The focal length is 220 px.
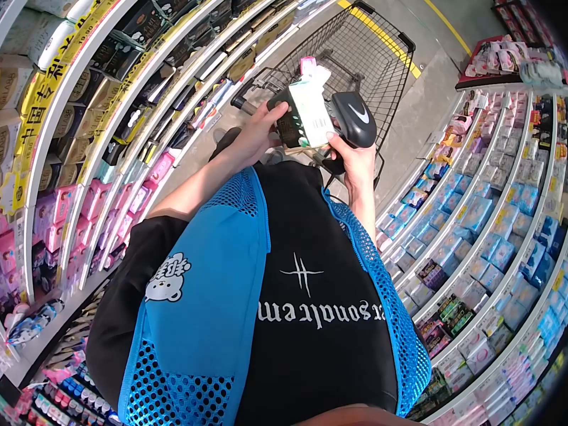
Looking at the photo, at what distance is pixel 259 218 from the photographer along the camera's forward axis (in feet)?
0.943

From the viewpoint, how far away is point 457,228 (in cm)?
90.0

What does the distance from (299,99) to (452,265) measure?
43.40 inches

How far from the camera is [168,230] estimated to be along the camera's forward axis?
0.276m

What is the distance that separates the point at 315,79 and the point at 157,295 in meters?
0.879

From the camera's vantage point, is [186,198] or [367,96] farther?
[367,96]

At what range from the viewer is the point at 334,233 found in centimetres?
31.2

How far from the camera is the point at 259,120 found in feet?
1.171

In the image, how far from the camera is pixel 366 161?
0.353 meters

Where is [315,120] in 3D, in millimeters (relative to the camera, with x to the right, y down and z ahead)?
(56, -157, 349)

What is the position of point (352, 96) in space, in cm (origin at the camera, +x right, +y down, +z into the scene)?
(11.8, -19.2, 31.6)

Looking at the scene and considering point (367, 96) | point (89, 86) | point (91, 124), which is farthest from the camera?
point (367, 96)

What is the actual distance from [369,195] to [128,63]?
62.4 centimetres

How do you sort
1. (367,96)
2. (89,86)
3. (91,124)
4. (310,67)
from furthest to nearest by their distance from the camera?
1. (367,96)
2. (310,67)
3. (91,124)
4. (89,86)

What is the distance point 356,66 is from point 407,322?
1.127 m

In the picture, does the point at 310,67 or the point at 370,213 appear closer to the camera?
the point at 370,213

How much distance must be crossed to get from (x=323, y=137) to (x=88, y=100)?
540mm

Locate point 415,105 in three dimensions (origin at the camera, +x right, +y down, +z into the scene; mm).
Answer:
(1115, -878, 1426)

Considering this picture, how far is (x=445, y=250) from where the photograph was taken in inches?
35.81

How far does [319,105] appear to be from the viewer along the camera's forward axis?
35.3cm

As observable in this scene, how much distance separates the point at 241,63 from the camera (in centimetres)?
94.3

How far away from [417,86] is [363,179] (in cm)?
175.4

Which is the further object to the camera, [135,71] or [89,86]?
[135,71]
